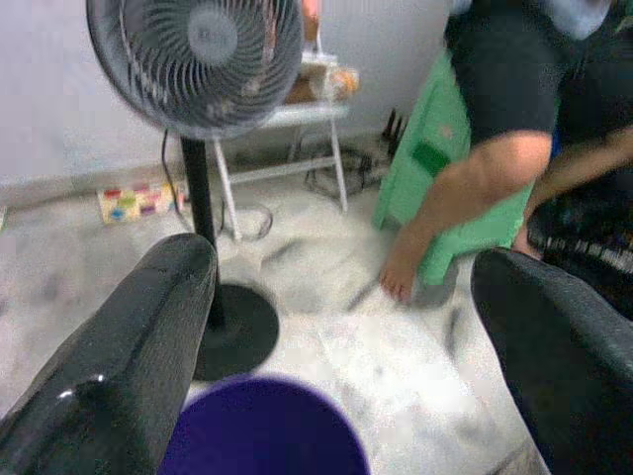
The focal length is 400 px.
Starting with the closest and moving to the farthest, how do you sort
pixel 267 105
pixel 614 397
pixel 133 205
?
pixel 614 397, pixel 267 105, pixel 133 205

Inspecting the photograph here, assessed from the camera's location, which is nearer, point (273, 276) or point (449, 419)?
point (449, 419)

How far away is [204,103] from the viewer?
52.9cm

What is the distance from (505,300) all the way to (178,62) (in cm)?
51.3

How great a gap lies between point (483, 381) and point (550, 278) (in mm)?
982

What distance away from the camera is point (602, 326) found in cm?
6.4

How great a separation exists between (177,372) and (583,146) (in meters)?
1.206

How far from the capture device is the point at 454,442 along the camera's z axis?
2.710 feet

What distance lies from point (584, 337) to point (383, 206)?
122.8 centimetres

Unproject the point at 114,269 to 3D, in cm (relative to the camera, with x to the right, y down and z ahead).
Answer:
(-53.8, 8.2, 105.1)

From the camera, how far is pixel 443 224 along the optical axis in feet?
3.010

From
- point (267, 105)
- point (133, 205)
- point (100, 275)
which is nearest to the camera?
point (267, 105)

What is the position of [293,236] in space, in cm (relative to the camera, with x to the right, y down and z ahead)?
(-8.2, -0.7, 124.4)

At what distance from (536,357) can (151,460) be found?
0.072m

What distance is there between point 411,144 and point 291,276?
496 millimetres

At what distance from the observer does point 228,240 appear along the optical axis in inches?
46.82

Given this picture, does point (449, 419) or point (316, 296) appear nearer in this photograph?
point (449, 419)

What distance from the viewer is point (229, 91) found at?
21.13 inches

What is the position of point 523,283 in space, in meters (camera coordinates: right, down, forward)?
(0.041, 0.009, 0.081)

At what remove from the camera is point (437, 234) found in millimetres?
970

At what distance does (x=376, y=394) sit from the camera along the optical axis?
2.886ft

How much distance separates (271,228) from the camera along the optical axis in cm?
125.7

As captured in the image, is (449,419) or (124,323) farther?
(449,419)
